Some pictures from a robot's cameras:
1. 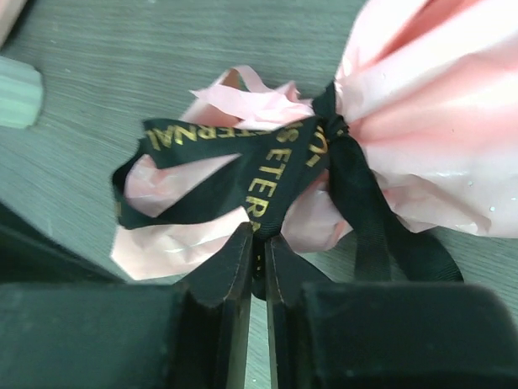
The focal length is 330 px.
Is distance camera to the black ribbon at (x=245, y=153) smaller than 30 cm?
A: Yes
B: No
A
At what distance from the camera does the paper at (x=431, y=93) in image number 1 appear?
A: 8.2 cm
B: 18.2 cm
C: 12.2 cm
C
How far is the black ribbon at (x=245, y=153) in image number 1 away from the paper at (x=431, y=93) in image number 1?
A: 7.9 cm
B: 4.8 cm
A
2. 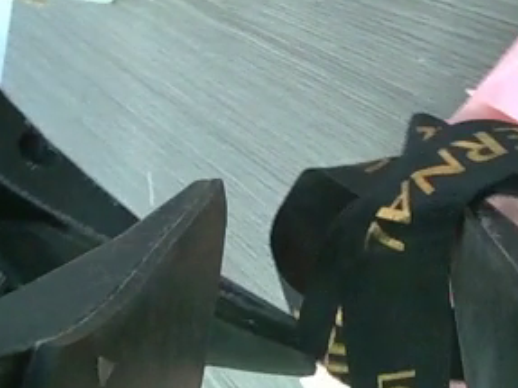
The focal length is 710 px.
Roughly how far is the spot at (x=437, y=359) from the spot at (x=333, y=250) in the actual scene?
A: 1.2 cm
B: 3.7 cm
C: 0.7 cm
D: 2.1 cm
B
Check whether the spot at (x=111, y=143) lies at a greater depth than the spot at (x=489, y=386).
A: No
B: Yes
B
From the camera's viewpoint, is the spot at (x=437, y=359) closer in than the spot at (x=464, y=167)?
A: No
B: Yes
A
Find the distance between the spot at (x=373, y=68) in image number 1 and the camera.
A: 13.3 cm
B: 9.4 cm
A
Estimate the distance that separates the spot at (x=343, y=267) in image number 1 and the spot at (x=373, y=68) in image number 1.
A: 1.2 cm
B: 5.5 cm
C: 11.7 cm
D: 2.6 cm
C
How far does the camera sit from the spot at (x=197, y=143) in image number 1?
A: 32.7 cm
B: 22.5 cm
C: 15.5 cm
C
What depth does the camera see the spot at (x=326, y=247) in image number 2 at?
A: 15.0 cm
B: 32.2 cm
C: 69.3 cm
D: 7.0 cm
A
